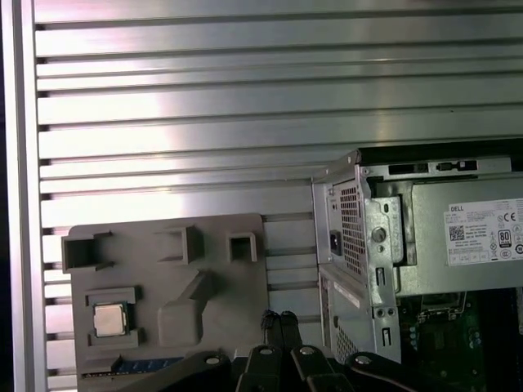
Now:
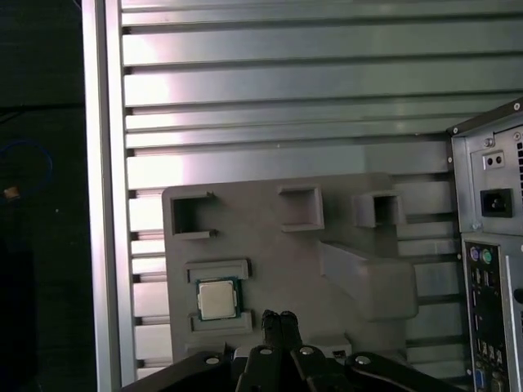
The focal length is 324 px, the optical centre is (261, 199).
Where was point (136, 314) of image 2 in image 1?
[47, 331]
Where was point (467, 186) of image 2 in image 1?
[324, 225]
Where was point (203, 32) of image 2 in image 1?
[107, 95]
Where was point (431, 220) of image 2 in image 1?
[298, 253]
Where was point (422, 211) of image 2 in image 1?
[290, 245]
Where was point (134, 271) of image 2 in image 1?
[46, 295]
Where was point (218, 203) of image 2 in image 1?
[116, 239]
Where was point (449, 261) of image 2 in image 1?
[312, 287]
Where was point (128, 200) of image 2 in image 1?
[42, 236]
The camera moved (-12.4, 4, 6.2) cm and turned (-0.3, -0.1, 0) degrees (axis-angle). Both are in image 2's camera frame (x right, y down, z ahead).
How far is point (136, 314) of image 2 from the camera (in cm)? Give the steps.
Same point in image 1: (47, 331)
Lens distortion: small
Corrected for the turn = (47, 331) rotated by (0.3, 0.1, 0) degrees = (48, 329)
Parallax in x = 48 - 136 = -88 px
Pixels from centre = 48 - 261 = -213 px
Depth = (focal length * move right - pixels from centre * move ahead) / parallax = (324 * (-12.4) - (-213) * 6.2) / (-88) = (-4017.6 - (-1320.6)) / (-88) = -2697 / (-88) = 30.6 cm
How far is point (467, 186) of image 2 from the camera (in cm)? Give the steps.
Same point in image 1: (324, 225)
Lens distortion: small
Corrected for the turn = (324, 225) rotated by (0.3, 0.1, 0) degrees = (325, 223)
Parallax in x = 325 - 467 = -142 px
Pixels from centre = 325 - 261 = 64 px
Depth = (focal length * move right - pixels from centre * move ahead) / parallax = (324 * (-12.4) - 64 * 6.2) / (-142) = (-4017.6 - 396.8) / (-142) = -4414.4 / (-142) = 31.1 cm
